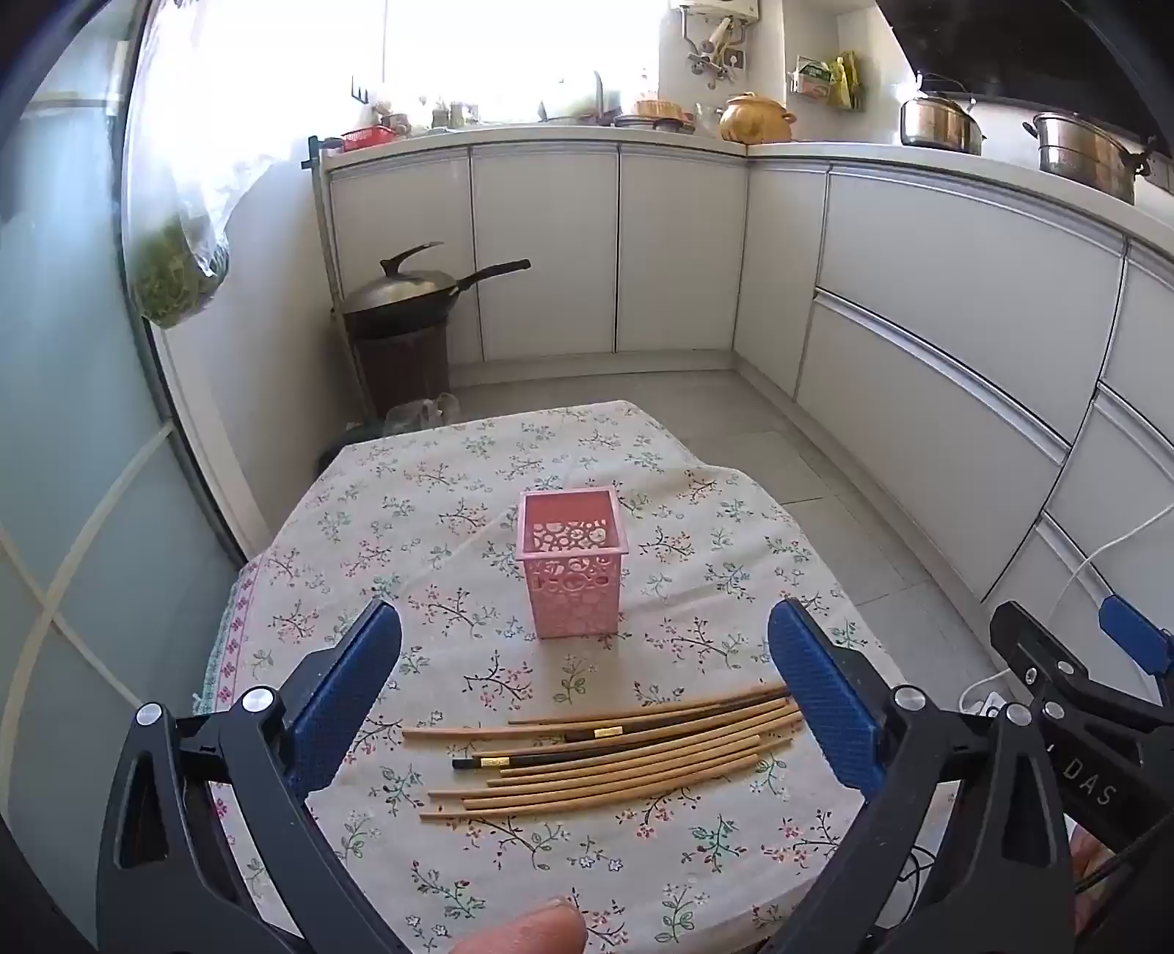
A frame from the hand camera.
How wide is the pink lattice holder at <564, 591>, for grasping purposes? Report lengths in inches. approx. 2.7 in
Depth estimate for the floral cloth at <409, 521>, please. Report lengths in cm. approx. 47.0 cm
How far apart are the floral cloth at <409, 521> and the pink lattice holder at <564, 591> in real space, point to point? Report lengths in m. approx. 0.231 m
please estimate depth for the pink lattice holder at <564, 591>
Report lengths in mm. approx. 326 mm
